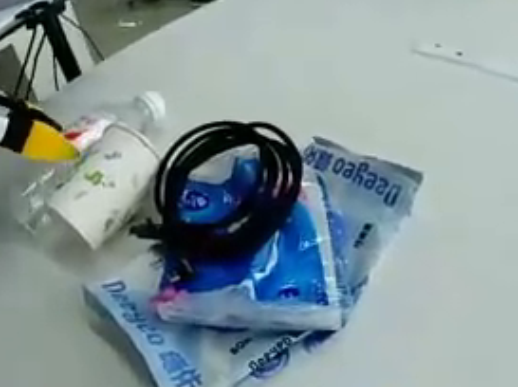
**Question:** the paper cup at column 95, row 200, width
In cm, please.
**Answer:** 5.0

**Question:** Is the paper cup at column 95, row 200 nearer the camera than the blue packet at column 198, row 365, or is it the reverse?
**Answer:** blue packet

